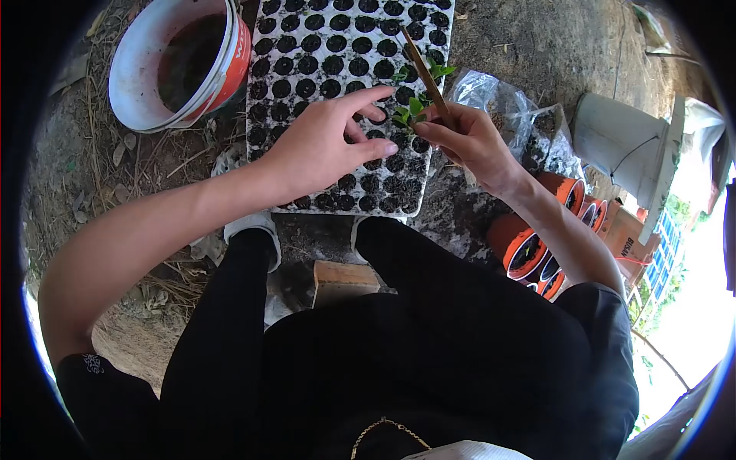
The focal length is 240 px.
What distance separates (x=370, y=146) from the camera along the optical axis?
22.2 cm

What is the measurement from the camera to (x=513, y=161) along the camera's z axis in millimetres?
226

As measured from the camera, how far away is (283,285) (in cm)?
56.8

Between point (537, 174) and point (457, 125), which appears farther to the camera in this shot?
point (537, 174)

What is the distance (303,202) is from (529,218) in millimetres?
326

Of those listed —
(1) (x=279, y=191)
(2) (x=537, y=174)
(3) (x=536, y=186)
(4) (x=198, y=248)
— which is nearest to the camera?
(1) (x=279, y=191)

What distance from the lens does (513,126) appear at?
463 mm

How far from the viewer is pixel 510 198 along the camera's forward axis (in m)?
0.256

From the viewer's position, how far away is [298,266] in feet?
1.863

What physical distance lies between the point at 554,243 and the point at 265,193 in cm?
34.0

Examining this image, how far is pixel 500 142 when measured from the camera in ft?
0.735

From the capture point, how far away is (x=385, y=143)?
23.6 cm

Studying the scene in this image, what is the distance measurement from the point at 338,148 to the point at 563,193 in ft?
2.049

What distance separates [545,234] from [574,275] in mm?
92

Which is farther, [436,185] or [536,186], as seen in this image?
[436,185]

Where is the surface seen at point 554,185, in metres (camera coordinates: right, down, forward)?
(0.585, -0.171, 0.629)

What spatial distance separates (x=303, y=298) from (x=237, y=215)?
20.30 inches

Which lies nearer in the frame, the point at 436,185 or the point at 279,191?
the point at 279,191

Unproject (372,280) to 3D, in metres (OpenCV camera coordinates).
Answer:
(-0.020, 0.111, 0.580)

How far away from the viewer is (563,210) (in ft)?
0.758

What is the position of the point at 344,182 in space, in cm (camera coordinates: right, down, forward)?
(-5.4, -8.1, 34.9)

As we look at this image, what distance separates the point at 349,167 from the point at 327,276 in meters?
0.375

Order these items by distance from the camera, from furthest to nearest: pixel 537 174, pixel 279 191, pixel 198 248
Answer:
pixel 537 174, pixel 198 248, pixel 279 191
